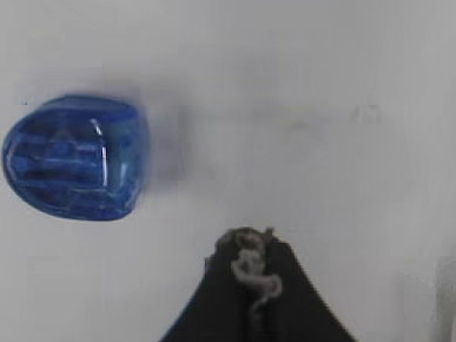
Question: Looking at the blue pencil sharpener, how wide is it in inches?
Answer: Roughly 1.7 inches

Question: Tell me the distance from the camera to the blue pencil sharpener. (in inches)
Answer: Roughly 7.0 inches

